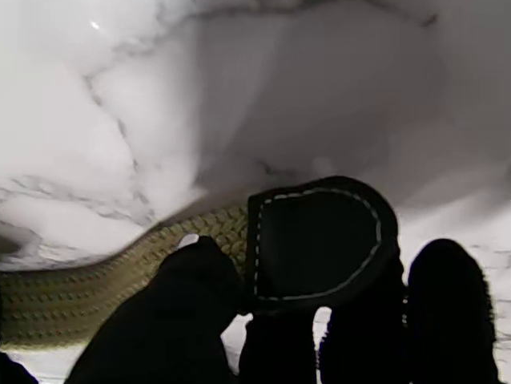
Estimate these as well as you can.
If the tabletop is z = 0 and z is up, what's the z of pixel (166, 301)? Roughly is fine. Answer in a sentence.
It's 0.04 metres up.
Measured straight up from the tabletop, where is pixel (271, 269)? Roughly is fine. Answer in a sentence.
Its height is 0.03 metres.
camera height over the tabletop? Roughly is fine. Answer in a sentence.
It's 0.07 metres up.
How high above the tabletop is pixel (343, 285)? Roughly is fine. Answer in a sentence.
It's 0.03 metres up.
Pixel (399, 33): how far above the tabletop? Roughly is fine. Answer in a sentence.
Its height is 0.00 metres.
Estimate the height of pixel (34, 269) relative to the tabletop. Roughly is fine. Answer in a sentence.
It's 0.00 metres up.
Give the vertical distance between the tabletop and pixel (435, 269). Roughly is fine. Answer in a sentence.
It's 0.03 metres up.
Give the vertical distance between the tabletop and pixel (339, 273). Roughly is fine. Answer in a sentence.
Its height is 0.03 metres.
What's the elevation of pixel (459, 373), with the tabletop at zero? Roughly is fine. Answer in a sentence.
Its height is 0.05 metres.
